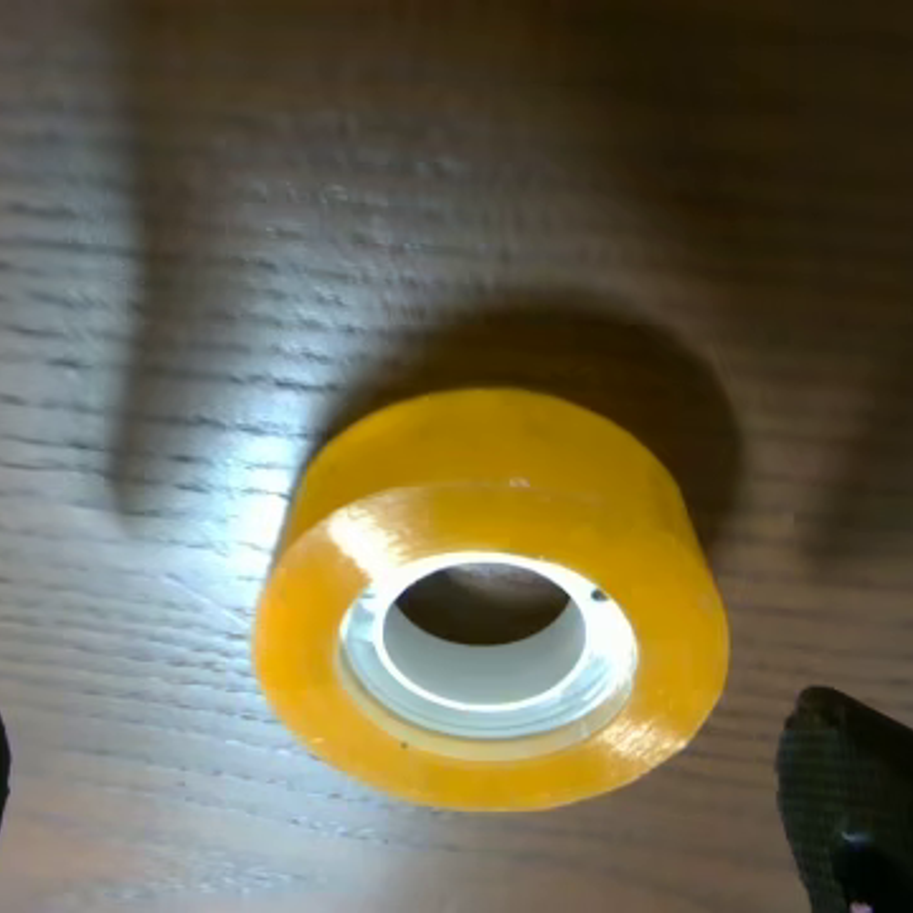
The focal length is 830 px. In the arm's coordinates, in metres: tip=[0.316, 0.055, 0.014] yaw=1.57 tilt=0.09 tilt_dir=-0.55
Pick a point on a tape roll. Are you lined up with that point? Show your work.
Tape roll: at (475, 478)
Going straight down, the gripper lands at: (383, 688)
Gap right in the image ≈ 0.009 m
Gap up in the image ≈ 0.033 m
Image right, in the arm's axes = (cos(yaw), sin(yaw)) = (cos(1.57), sin(1.57)) = (0.001, 1.000)
Image up, in the arm's axes = (-sin(yaw), cos(yaw)) = (-1.000, 0.001)
Move = gap right × image right + gap up × image up = 0.009 × (0.001, 1.000) + 0.033 × (-1.000, 0.001) = (-0.033, 0.009) m
New position = tip + move = (0.316, 0.055) + (-0.033, 0.009) = (0.283, 0.064) m
Length of the move = √((-0.033)² + 0.009²) = 0.034 m
Lined up (within 0.02 m)? 0.034 ≥ 0.02, so no
